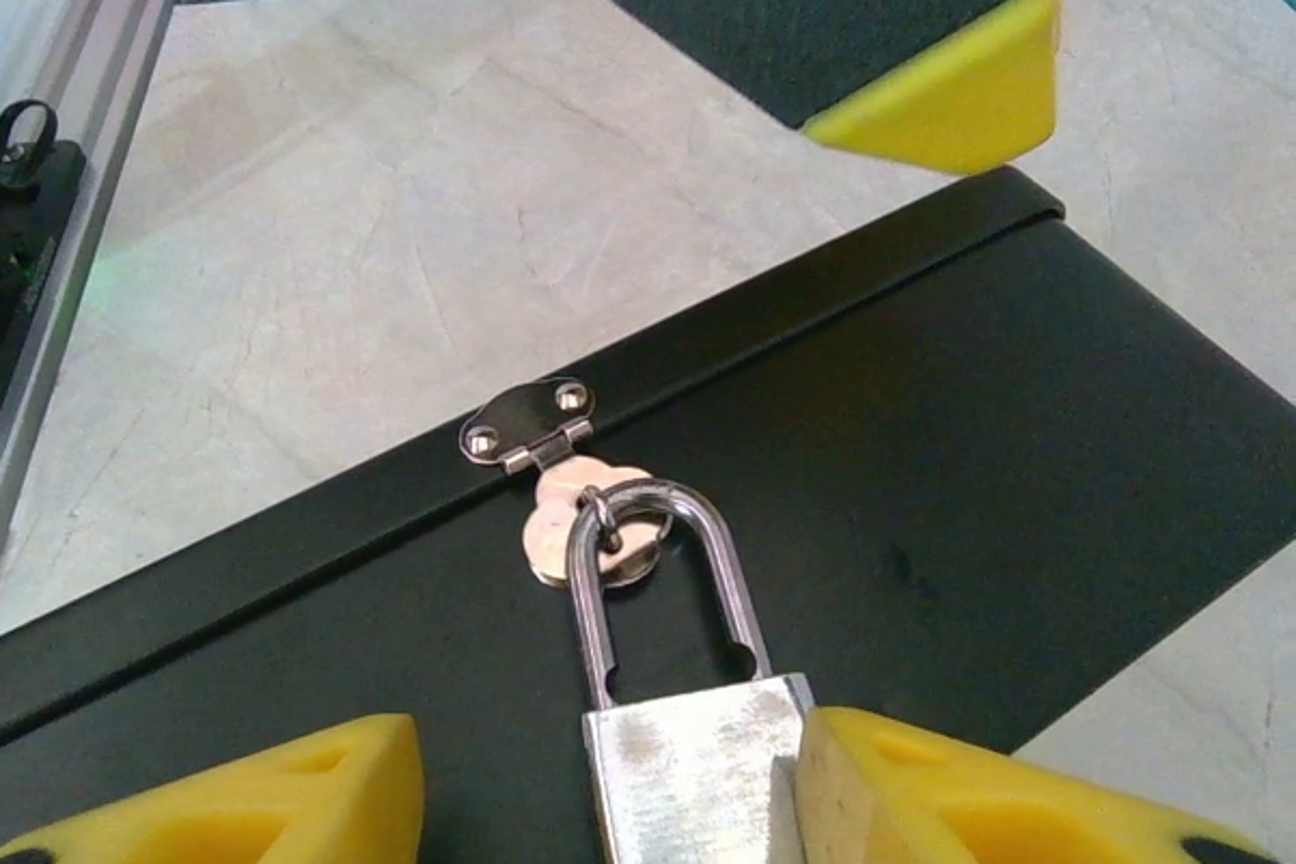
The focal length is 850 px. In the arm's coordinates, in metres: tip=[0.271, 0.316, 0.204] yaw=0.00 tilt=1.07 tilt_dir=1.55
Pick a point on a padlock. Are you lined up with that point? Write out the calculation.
Padlock: pixel (695, 765)
Where the gripper would land, going straight down: (609, 761)
Gap right in the picture ≈ 0.010 m
Gap up in the picture ≈ 0.000 m
Picture right, in the arm's axes = (cos(yaw), sin(yaw)) = (cos(0.00), sin(0.00)) = (1.000, 0.000)
Picture up, in the arm's axes = (-sin(yaw), cos(yaw)) = (0.000, 1.000)
Move = gap right × picture right + gap up × picture up = 0.010 × (1.000, 0.000) + 0.000 × (0.000, 1.000) = (0.010, 0.000) m
Target = tip + move = (0.271, 0.316) + (0.010, 0.000) = (0.281, 0.316) m
Distance to move = √(0.010² + 0.000²) = 0.010 m
Lined up (within 0.02 m)? 0.010 < 0.02, so yes
